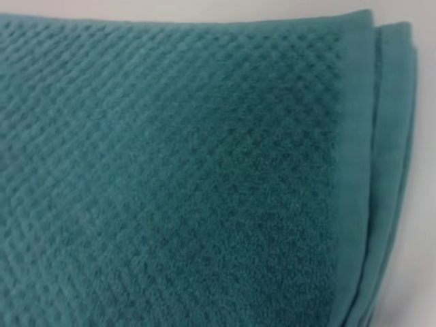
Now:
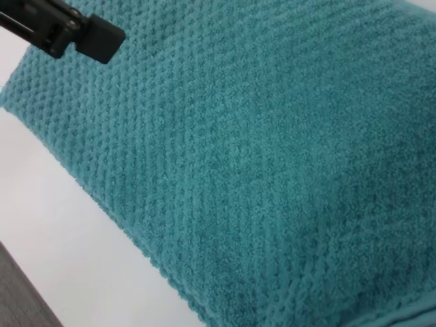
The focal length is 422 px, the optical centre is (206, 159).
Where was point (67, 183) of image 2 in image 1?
out of view
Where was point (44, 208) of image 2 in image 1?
out of view
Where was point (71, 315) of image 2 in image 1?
out of view
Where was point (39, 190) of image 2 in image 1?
out of view
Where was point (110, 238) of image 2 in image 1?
out of view
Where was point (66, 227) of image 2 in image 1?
out of view
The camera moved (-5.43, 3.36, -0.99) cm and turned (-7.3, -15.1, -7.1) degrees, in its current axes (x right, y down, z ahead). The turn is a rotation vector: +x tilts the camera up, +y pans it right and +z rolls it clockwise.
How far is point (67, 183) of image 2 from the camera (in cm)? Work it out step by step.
Same point in image 1: out of view, so can't triangulate
Depth by eye: about 27.1 cm
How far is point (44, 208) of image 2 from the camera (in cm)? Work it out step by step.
Same point in image 1: out of view, so can't triangulate
Depth by eye: about 27.7 cm
